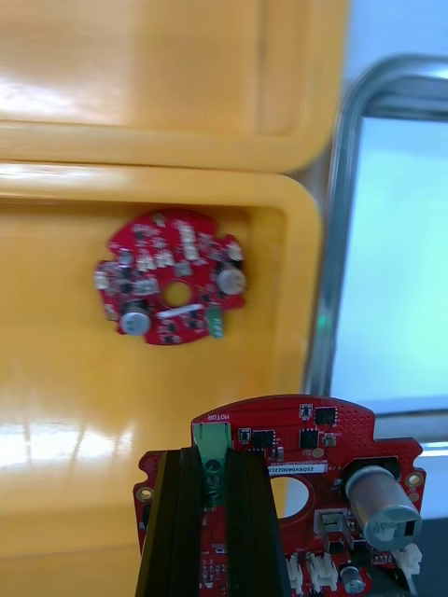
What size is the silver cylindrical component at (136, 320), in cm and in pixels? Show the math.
Physical size: about 1.7 cm
Edges: (127, 334), (144, 310)
Apparent size = sqrt((144 - 127)^2 + (334 - 310)^2) = 29 px
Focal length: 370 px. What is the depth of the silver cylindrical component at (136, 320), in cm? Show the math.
Depth = focal length * physical size / apparent size = 370 * 1.7 / 29 = 21.7 cm
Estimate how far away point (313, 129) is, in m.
0.162
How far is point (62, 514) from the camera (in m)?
0.275
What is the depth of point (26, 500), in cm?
26.8
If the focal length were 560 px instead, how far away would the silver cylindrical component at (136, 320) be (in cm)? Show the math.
Depth = focal length * physical size / apparent size = 560 * 1.7 / 29 = 32.8 cm
